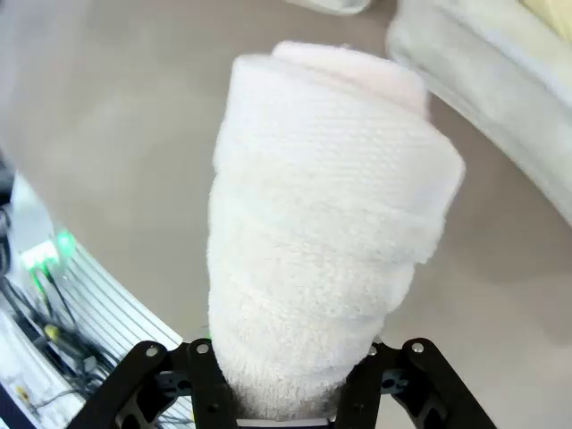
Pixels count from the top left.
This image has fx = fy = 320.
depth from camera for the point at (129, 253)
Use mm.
It's about 307 millimeters away.
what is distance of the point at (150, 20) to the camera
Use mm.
The camera is 234 millimeters from the point at (150, 20).
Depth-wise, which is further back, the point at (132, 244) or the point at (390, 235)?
The point at (132, 244), by depth.
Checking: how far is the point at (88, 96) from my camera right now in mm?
Looks like 272 millimeters.
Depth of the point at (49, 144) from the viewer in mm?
Around 306 millimeters.
